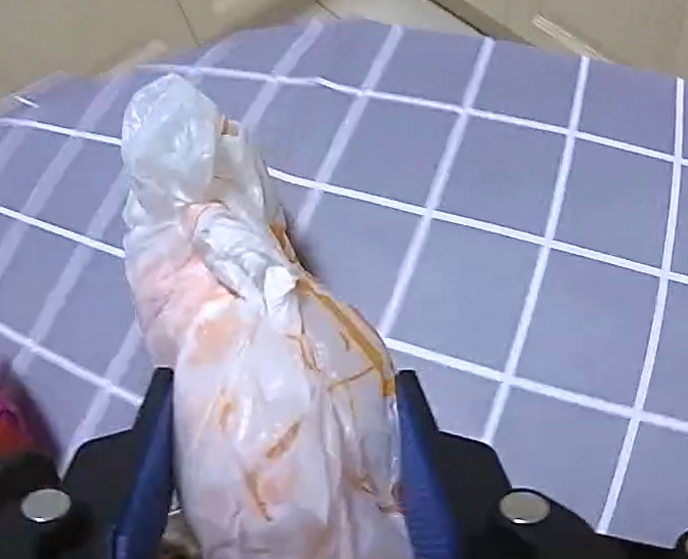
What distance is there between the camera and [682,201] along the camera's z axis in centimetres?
15.8

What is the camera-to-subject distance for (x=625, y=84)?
181mm

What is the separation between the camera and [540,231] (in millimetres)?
163

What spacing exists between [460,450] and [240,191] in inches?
2.67

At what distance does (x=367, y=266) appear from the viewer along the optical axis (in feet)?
0.553

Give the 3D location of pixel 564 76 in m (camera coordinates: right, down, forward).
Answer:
(0.072, -0.063, 0.186)

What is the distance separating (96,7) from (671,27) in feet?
3.060

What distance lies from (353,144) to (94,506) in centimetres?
13.7

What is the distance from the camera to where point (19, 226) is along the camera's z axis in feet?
0.658

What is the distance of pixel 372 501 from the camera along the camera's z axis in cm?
10.0

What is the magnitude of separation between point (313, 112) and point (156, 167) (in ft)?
0.272

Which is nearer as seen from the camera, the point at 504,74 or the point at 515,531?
the point at 515,531

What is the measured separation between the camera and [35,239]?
0.644 ft

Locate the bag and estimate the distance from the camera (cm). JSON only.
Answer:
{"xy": [284, 419], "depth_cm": 9.6}

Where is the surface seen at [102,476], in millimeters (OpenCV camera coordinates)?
(-34, 29, 83)

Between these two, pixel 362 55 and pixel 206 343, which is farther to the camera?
pixel 362 55

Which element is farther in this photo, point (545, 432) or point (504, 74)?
point (504, 74)

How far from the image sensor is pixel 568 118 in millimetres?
178
